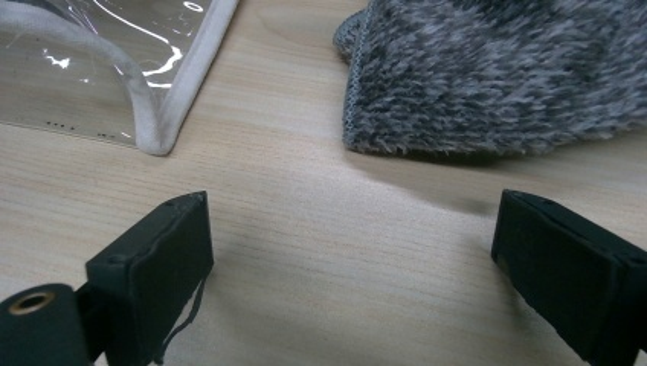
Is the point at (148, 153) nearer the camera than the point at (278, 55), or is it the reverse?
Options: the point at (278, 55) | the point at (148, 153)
the point at (148, 153)

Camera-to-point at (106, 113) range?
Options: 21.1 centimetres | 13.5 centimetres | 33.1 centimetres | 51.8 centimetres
13.5 centimetres

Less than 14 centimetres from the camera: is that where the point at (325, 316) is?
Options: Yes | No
Yes

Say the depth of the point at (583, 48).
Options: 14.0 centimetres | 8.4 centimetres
8.4 centimetres

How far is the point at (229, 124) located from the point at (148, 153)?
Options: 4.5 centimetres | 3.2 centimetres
3.2 centimetres

